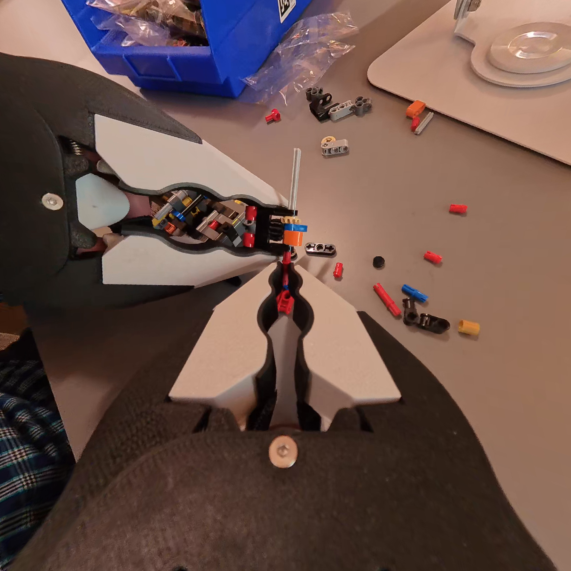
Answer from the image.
Is the separation between the blue pin at (415,292) and the camera under 20 centimeters? Reply YES or NO.
YES
Report the depth difference of the blue bin at (191,60) with respect to the spot at pixel (199,565).
20.8 centimeters
Roughly how much farther back than the orange cylinder at (292,237) is the white mat at (465,101)?
6.3 centimeters
Is the spot at pixel (168,222) or the spot at pixel (322,356) the nearer one?
The spot at pixel (322,356)
How far is the long pale axle at (295,175) from where the picture was taken?
14.0 centimeters
I'd like to know the distance between the yellow bush at (468,327) and the long pale axle at (295,175).
13.0 centimeters
Which is nearest the camera out of the yellow bush at (468,327) and the spot at pixel (137,59)?
The yellow bush at (468,327)
Is the spot at pixel (186,396) nearer the camera than the spot at pixel (424,16), or is it the reverse?
The spot at pixel (186,396)
